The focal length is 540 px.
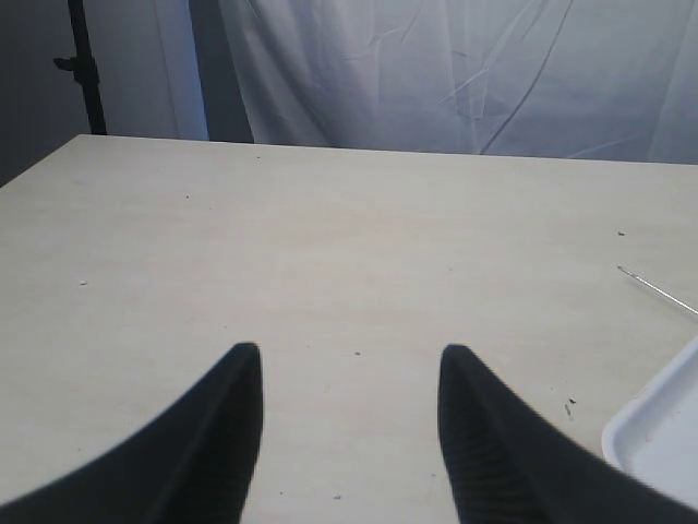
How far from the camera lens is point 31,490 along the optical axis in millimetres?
280

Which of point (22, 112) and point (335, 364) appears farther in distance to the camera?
point (22, 112)

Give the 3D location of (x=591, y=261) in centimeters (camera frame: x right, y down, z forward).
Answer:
(20.8, 2.0, 46.1)

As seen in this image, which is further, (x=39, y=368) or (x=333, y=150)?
(x=333, y=150)

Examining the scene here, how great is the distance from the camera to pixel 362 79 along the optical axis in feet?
2.515

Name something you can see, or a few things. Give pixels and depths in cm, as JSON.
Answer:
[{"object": "metal skewer", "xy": [653, 287], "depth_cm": 43.1}]

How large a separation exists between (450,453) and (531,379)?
26.3cm

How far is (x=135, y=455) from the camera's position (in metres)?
0.073

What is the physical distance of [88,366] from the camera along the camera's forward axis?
1.161 feet

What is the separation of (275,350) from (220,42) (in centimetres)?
58.6

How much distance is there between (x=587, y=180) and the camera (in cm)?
59.6

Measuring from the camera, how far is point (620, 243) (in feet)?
1.592

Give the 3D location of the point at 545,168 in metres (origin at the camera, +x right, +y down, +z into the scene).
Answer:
(0.229, -0.079, 0.622)

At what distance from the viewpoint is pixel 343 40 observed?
74.3 cm

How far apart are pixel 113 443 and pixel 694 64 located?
2.568ft

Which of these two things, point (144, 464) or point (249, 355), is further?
point (249, 355)

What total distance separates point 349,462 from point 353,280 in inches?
6.50

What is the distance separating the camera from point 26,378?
1.130 feet
